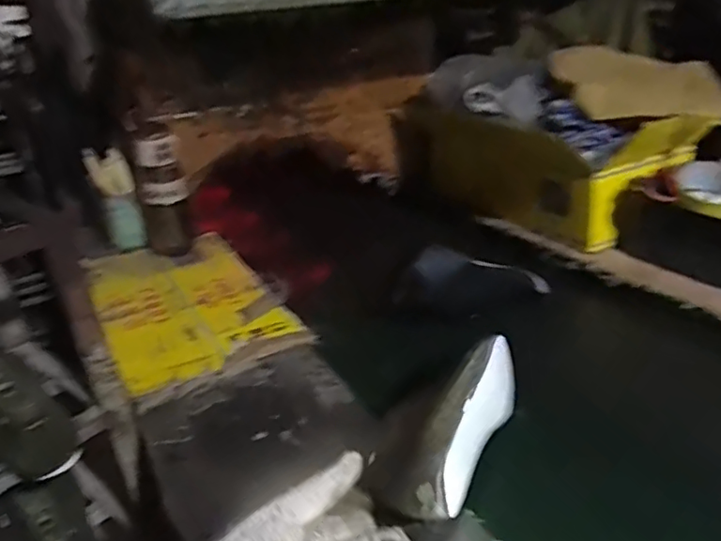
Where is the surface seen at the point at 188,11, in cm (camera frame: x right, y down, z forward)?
(-21.1, -31.6, 71.2)

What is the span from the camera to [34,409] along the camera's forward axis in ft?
1.69

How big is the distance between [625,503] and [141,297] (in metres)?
0.71

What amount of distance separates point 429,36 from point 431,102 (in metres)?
0.13

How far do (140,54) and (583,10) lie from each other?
150.9 centimetres

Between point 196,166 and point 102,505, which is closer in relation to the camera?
point 102,505

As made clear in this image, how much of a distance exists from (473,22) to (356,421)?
1.35 m

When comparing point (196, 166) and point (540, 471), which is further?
point (196, 166)

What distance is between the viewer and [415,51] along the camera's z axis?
1.21 m

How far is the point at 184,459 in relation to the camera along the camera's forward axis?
56.2cm

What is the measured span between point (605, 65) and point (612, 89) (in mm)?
99

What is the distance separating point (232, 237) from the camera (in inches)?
50.39

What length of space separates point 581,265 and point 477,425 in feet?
1.59

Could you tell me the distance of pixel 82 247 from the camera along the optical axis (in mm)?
1213

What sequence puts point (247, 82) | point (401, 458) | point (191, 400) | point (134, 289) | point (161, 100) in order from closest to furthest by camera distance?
point (401, 458) < point (191, 400) < point (134, 289) < point (161, 100) < point (247, 82)

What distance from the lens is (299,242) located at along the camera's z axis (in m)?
1.40

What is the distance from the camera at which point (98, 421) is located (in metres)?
0.62

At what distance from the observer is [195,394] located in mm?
670

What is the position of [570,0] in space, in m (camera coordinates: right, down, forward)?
(0.656, -0.844, 1.822)

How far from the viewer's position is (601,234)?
2.953 ft

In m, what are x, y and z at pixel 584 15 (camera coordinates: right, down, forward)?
(0.709, -0.808, 1.847)

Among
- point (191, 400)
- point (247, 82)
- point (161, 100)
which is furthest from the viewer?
point (247, 82)
